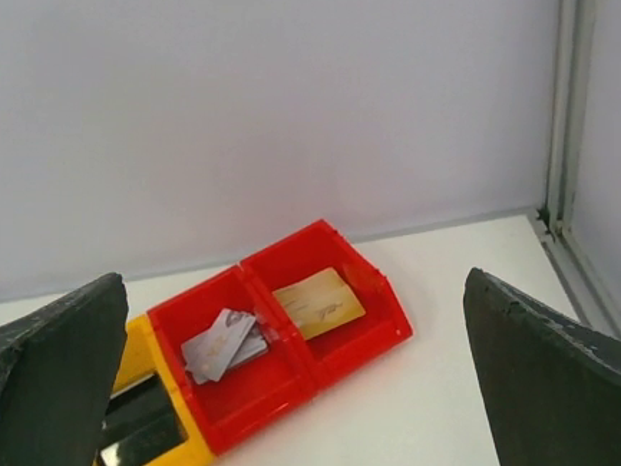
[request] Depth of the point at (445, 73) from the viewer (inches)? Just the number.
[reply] 25.1
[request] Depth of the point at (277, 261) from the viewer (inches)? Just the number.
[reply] 27.0
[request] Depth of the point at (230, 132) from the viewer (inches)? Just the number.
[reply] 26.8
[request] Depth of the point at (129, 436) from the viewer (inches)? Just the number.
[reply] 23.3
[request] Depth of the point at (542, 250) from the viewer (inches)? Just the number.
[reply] 27.3
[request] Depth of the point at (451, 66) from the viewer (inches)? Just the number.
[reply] 24.9
